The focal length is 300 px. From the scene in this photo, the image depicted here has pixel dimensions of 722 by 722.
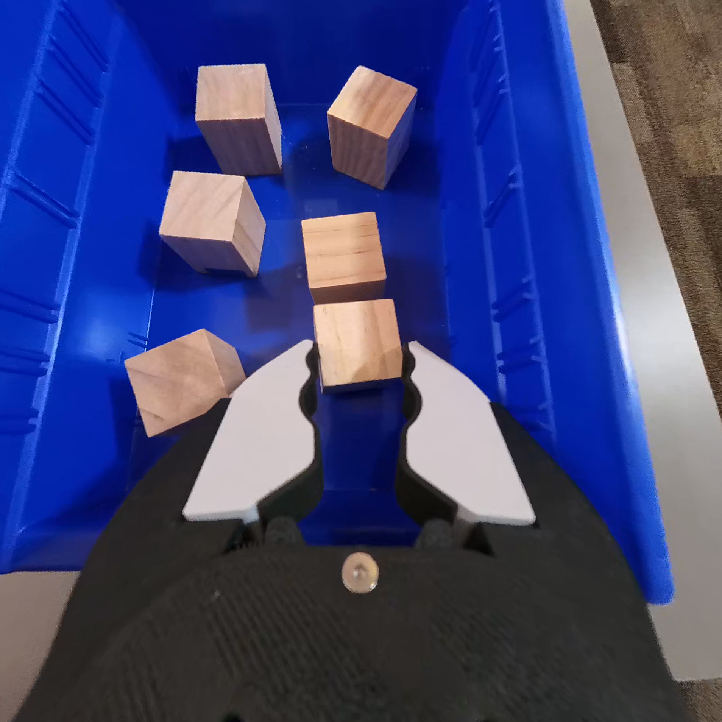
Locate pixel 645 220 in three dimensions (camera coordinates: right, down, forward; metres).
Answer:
(0.190, -0.094, 0.204)

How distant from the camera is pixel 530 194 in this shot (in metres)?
0.115

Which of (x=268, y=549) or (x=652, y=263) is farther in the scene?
(x=652, y=263)

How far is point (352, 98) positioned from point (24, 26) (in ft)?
0.465

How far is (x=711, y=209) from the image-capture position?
3.310 feet

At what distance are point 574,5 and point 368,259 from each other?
29.8 centimetres

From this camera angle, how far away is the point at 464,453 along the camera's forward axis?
0.253ft

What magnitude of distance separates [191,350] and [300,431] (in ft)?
0.300

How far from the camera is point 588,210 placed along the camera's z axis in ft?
0.299

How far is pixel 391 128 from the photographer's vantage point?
16.9 centimetres

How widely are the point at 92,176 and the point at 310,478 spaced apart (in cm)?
18.7

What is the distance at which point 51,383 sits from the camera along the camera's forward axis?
5.18 inches

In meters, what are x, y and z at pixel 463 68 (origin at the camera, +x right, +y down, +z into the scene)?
(0.057, -0.164, 0.171)

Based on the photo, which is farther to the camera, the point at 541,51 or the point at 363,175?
the point at 363,175

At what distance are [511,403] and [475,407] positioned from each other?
0.133 feet

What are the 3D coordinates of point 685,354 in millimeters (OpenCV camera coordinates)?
(197, -4, 185)

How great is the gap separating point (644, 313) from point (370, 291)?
17.5 cm

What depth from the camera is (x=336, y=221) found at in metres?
0.158

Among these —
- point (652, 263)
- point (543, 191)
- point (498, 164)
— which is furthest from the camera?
point (652, 263)

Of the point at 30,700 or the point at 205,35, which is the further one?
the point at 205,35

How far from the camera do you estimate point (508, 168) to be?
0.129 meters

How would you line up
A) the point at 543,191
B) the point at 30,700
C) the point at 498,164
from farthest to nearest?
the point at 498,164 → the point at 543,191 → the point at 30,700

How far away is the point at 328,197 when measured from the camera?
205 mm
